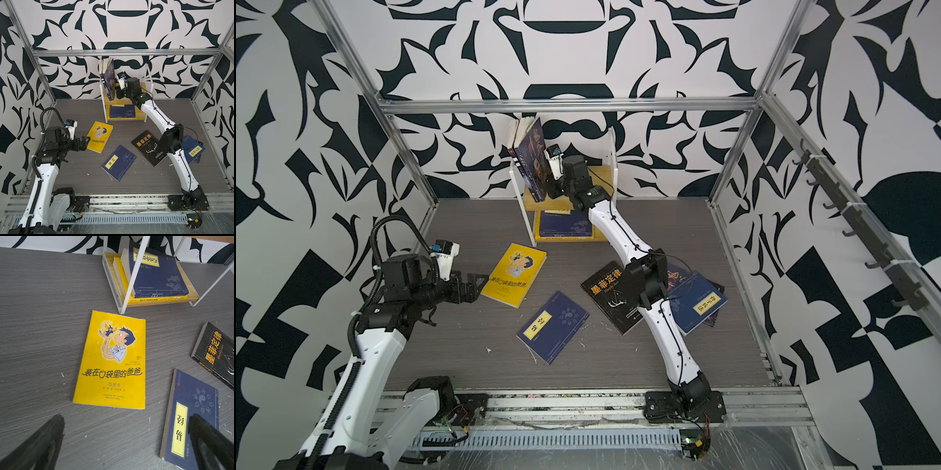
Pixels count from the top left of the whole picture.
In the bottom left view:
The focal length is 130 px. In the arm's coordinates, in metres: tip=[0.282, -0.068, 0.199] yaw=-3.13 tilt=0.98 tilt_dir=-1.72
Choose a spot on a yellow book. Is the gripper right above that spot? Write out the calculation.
Yellow book: at (111, 361)
Where the gripper would land: (101, 423)
Offset right in the picture ≈ 0.013 m
Offset up in the picture ≈ 0.117 m
Picture right, in the arm's axes = (cos(yaw), sin(yaw)) = (cos(-3.13), sin(-3.13)) = (-1.000, -0.012)
Picture up, in the arm's axes = (-sin(yaw), cos(yaw)) = (0.012, -1.000)
Move = offset right × picture right + offset up × picture up = 0.013 × (-1.000, -0.012) + 0.117 × (0.012, -1.000) = (-0.012, -0.117) m
Goal = tip + move = (0.282, -0.068) + (-0.012, -0.117) = (0.270, -0.185) m
Length of the move = √((-0.012)² + (-0.117)²) = 0.118 m
Lined up (within 0.02 m)? 0.118 ≥ 0.02, so no
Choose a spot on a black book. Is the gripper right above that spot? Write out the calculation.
Black book: at (227, 361)
Where the gripper would land: (101, 423)
Offset right in the picture ≈ 0.361 m
Offset up in the picture ≈ 0.149 m
Picture right, in the arm's axes = (cos(yaw), sin(yaw)) = (cos(-3.13), sin(-3.13)) = (-1.000, -0.012)
Picture up, in the arm's axes = (-sin(yaw), cos(yaw)) = (0.012, -1.000)
Move = offset right × picture right + offset up × picture up = 0.361 × (-1.000, -0.012) + 0.149 × (0.012, -1.000) = (-0.359, -0.153) m
Goal = tip + move = (0.282, -0.068) + (-0.359, -0.153) = (-0.077, -0.221) m
Length of the move = √((-0.359)² + (-0.153)²) = 0.390 m
Lined up (within 0.02 m)? 0.390 ≥ 0.02, so no
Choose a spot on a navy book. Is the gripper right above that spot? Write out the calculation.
Navy book: at (194, 397)
Where the gripper would land: (101, 423)
Offset right in the picture ≈ 0.224 m
Offset up in the picture ≈ 0.049 m
Picture right, in the arm's axes = (cos(yaw), sin(yaw)) = (cos(-3.13), sin(-3.13)) = (-1.000, -0.012)
Picture up, in the arm's axes = (-sin(yaw), cos(yaw)) = (0.012, -1.000)
Move = offset right × picture right + offset up × picture up = 0.224 × (-1.000, -0.012) + 0.049 × (0.012, -1.000) = (-0.223, -0.052) m
Goal = tip + move = (0.282, -0.068) + (-0.223, -0.052) = (0.059, -0.120) m
Length of the move = √((-0.223)² + (-0.052)²) = 0.229 m
Lined up (within 0.02 m)? 0.229 ≥ 0.02, so no
